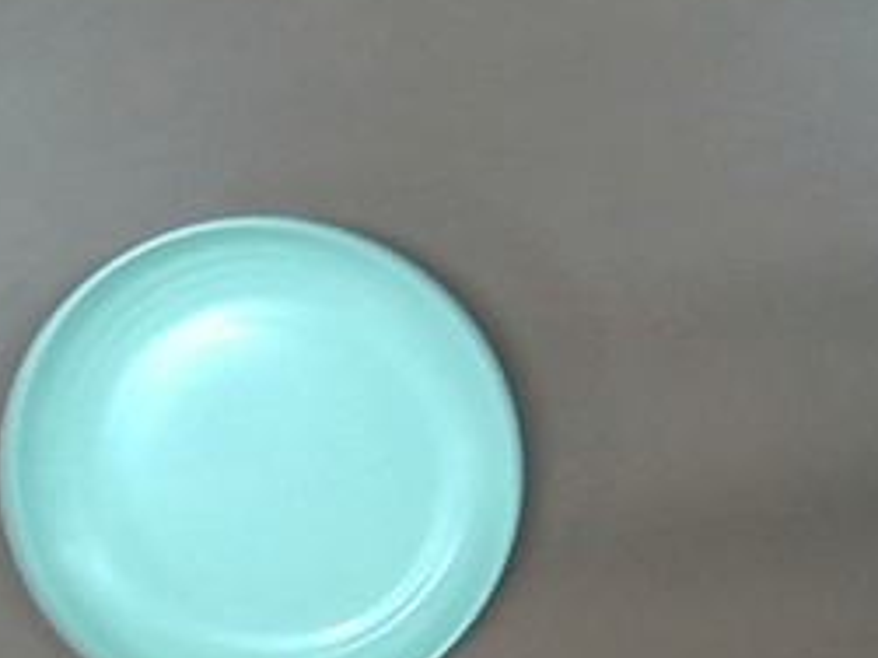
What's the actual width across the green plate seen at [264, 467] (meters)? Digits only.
0.200
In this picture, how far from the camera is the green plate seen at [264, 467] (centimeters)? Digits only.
54.7
